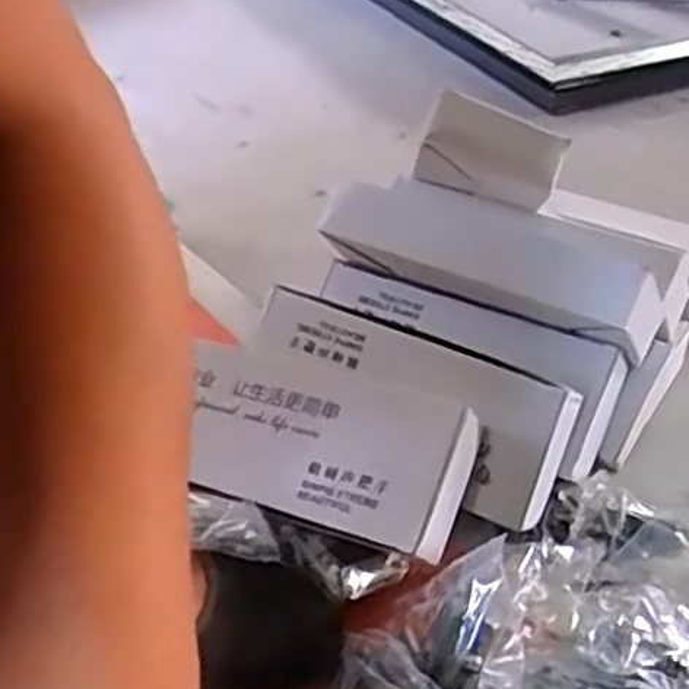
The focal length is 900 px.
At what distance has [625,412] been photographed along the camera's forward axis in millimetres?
588

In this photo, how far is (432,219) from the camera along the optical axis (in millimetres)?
606

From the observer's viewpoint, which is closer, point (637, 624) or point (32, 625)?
point (32, 625)

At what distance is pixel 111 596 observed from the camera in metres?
0.25

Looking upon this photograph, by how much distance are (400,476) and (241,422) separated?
113 mm

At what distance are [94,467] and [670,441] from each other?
50.1 centimetres

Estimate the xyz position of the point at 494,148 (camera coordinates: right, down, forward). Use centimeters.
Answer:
(9.8, -12.7, 58.9)

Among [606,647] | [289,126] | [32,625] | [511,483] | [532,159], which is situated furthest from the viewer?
[289,126]

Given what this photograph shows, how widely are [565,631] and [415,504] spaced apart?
4.33 inches

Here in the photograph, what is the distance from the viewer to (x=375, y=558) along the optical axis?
1.708 ft

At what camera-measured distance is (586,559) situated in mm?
513

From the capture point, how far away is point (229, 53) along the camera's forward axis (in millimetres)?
1270

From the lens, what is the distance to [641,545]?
0.52 m

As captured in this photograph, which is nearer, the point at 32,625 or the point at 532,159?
the point at 32,625

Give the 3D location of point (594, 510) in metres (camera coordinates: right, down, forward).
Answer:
(0.160, 0.106, 0.562)

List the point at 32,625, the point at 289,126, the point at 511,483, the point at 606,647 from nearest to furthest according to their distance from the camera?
the point at 32,625, the point at 606,647, the point at 511,483, the point at 289,126

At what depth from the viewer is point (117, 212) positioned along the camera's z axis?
0.28 metres

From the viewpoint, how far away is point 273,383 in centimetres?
56.9

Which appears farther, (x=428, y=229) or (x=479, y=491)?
(x=428, y=229)

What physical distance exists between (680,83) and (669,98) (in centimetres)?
5.1

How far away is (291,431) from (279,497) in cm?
4.1

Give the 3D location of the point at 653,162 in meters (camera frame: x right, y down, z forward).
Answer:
(0.378, -0.222, 1.086)

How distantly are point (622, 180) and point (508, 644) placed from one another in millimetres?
778
